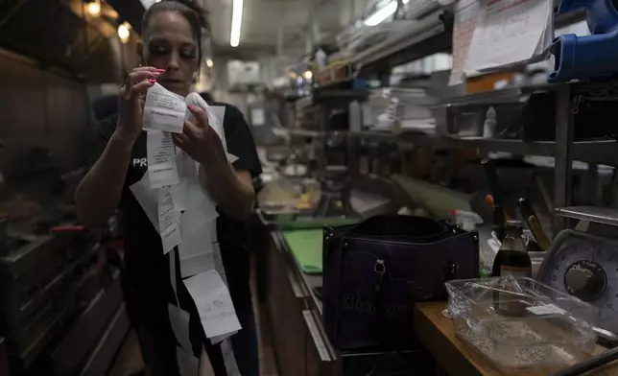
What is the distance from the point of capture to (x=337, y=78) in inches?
121

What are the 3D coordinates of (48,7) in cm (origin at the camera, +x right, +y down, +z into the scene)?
(-114, -79, 219)

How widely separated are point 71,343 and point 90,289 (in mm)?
426

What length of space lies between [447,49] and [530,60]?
1.03 meters

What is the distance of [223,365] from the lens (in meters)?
1.42

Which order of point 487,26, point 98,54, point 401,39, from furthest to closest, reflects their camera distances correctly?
1. point 98,54
2. point 401,39
3. point 487,26

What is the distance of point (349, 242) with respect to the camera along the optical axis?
3.69 feet

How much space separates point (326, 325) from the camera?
1.20m

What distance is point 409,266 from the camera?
1113 millimetres

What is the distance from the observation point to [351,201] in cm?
297

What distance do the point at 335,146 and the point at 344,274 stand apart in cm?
223

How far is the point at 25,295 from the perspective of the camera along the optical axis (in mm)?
1884

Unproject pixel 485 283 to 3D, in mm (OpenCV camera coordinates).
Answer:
(386, 209, 1096)

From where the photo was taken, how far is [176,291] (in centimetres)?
137

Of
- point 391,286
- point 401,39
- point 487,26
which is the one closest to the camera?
point 391,286

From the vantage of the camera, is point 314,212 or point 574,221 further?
point 314,212

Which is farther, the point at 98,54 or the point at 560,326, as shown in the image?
the point at 98,54

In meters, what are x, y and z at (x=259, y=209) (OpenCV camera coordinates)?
(-0.31, 0.14, 3.16)

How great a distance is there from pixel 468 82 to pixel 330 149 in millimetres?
1254

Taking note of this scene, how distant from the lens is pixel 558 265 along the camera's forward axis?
108 centimetres

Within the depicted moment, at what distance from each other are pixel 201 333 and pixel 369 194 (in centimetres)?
183

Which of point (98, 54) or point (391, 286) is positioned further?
point (98, 54)

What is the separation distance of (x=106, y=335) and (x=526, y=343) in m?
2.54
